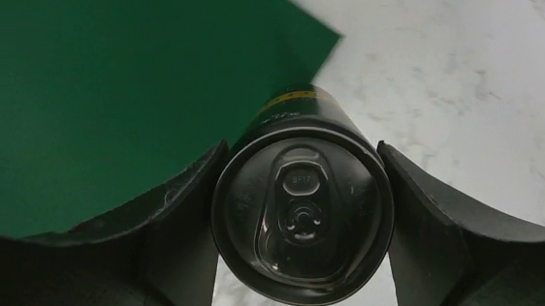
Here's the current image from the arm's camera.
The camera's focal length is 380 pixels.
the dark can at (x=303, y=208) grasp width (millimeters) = 54
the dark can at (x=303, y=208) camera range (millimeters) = 108
